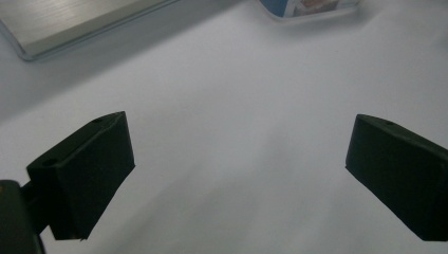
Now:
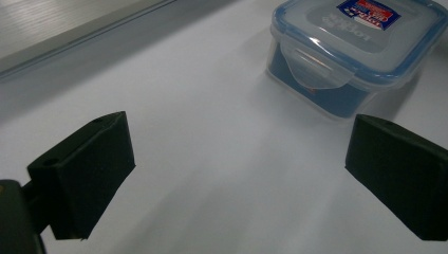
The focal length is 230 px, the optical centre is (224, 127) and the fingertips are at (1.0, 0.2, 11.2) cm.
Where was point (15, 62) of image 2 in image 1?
[52, 43]
